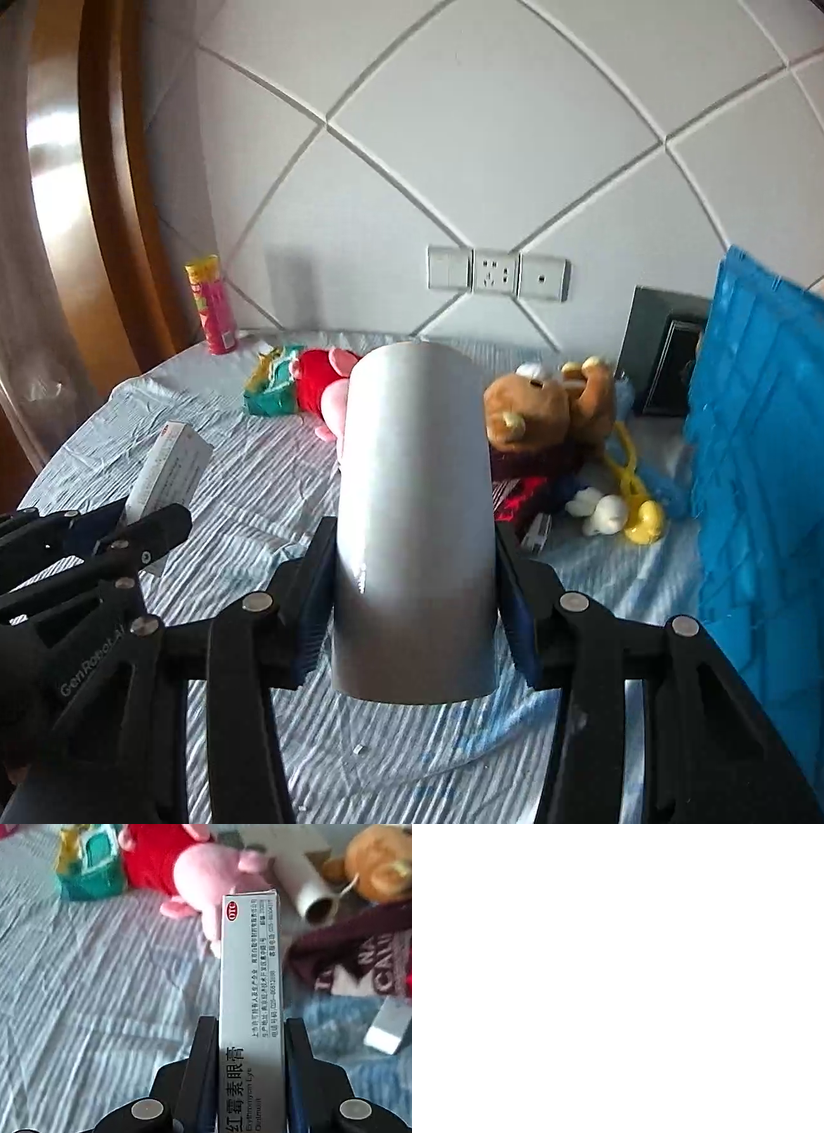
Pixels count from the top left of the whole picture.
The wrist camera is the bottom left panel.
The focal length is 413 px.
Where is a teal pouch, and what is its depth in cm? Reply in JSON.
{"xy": [93, 861], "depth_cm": 52.1}
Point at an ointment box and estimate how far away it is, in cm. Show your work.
Pixel: (251, 1008)
Endpoints: (219, 1017), (284, 1017)
Apparent span = 284 − 219 = 65 px
Real span ≈ 1.7 cm
Distance from the camera = focal length × real span ÷ apparent span = 413 × 1.7 ÷ 65 = 10.8 cm
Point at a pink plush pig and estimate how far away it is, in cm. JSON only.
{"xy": [186, 857], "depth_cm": 42.3}
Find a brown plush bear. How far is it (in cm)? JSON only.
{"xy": [404, 854], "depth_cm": 41.1}
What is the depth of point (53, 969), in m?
0.416
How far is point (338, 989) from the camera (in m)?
0.392
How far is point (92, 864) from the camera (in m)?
0.516
